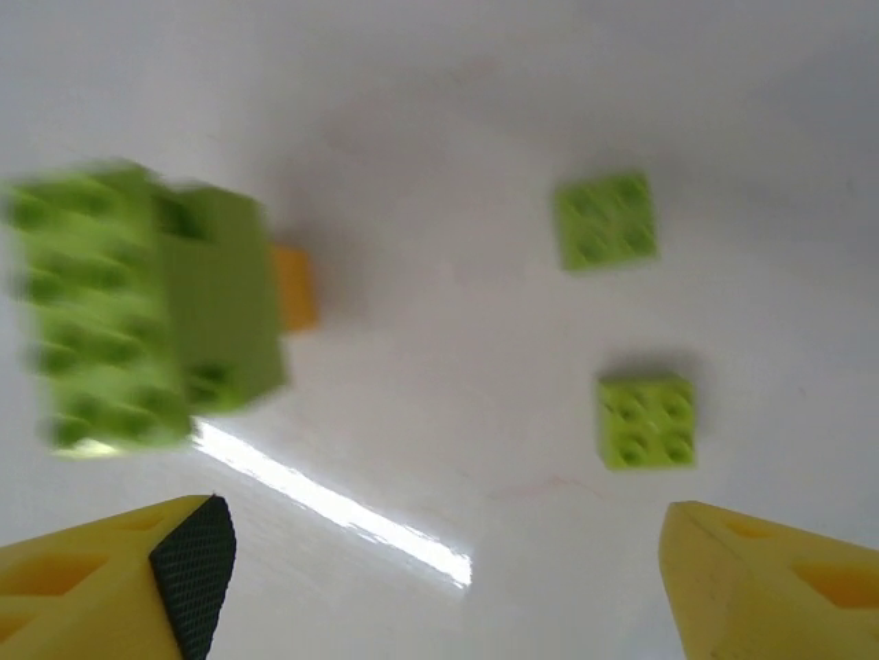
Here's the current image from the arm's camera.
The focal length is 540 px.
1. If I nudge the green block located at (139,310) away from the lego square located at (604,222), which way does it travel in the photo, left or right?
left
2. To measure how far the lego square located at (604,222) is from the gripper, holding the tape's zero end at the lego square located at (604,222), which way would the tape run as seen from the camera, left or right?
left
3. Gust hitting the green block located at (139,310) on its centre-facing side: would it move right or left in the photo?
left
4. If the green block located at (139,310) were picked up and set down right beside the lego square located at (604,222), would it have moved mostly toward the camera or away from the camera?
away from the camera
